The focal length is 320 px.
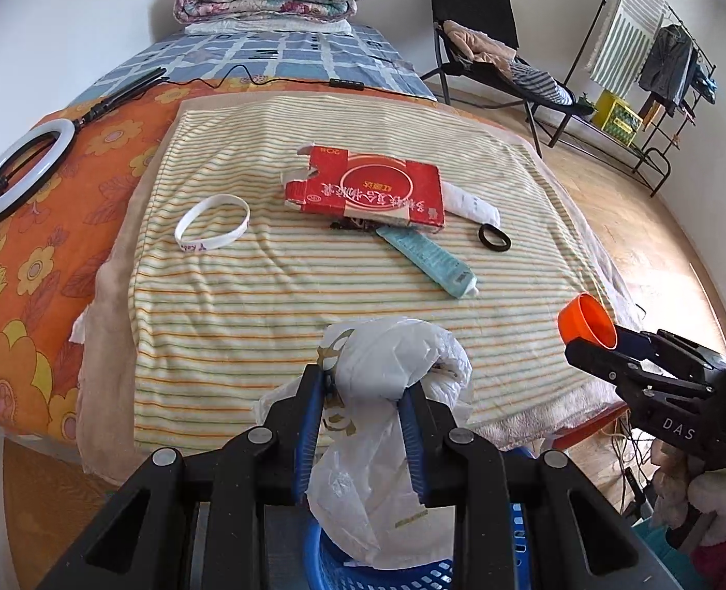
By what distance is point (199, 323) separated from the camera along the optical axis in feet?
0.697

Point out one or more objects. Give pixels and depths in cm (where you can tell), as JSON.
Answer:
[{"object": "blue mesh basket", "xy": [383, 589]}, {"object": "crumpled white plastic bag", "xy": [388, 382], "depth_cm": 10.2}]

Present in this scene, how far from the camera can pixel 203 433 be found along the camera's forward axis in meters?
0.173

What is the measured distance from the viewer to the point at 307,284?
0.825ft

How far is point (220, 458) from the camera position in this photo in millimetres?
66

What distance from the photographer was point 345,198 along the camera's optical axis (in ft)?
0.893

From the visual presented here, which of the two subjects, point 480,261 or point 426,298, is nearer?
point 426,298

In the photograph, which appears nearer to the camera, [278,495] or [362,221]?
[278,495]

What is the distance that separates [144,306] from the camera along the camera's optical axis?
0.204 meters

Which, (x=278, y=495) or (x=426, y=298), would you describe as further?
(x=426, y=298)

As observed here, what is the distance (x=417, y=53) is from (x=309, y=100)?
1525mm

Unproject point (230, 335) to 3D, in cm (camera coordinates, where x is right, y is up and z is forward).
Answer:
(-9.6, -2.9, 21.5)

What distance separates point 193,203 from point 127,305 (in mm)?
125

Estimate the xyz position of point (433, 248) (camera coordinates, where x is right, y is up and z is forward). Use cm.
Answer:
(6.6, 4.3, 29.1)

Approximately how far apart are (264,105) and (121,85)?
21.60 inches

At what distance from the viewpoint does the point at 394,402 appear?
0.343 ft

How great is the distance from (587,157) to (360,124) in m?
2.123

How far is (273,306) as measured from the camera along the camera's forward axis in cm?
23.5
